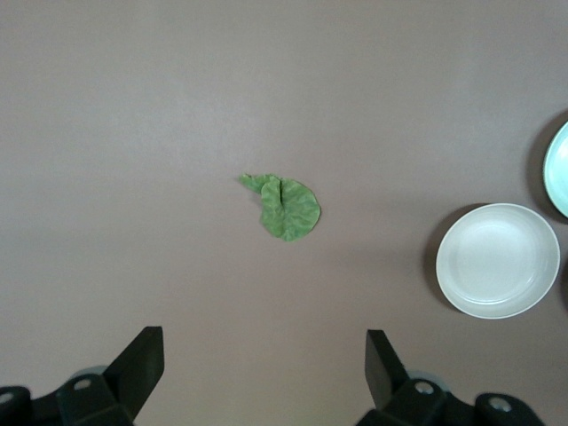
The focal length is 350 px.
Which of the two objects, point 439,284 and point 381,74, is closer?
point 381,74

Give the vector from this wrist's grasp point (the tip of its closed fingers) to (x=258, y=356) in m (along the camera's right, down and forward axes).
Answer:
(-0.042, 0.198, 0.475)

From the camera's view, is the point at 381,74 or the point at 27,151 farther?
the point at 27,151

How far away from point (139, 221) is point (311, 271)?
31.9 cm

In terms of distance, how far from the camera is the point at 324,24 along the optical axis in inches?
21.44

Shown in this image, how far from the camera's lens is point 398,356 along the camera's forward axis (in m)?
0.62

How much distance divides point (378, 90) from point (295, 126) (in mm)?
145

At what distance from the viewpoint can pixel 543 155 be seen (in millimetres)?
554

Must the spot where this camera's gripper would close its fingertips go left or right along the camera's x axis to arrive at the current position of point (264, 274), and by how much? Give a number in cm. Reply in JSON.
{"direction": "left", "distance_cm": 3.0}

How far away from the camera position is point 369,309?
0.61 meters

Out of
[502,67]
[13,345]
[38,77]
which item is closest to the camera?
[502,67]

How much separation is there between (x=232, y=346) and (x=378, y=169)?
41.4 centimetres

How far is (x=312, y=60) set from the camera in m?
0.55

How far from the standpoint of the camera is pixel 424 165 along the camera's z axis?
22.39 inches

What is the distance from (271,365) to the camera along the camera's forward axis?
64.1 cm

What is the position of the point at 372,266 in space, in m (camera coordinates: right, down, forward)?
(0.149, 0.087, 0.601)

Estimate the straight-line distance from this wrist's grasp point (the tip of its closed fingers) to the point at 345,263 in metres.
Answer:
0.45

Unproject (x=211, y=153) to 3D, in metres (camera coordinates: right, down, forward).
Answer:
(-0.128, -0.109, 0.587)

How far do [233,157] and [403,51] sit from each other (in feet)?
1.06

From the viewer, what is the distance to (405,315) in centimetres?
61.0

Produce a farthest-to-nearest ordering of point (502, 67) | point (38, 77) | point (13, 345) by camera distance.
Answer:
point (13, 345) > point (38, 77) > point (502, 67)

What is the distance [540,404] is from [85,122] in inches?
37.50

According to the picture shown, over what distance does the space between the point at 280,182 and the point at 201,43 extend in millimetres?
260

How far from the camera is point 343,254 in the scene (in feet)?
1.97

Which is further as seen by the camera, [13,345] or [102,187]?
[13,345]

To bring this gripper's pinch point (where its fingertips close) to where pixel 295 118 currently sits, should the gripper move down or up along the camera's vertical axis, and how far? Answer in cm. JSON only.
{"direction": "up", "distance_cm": 22.5}

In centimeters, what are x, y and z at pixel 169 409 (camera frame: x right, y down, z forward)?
(-22.9, 37.8, 66.8)
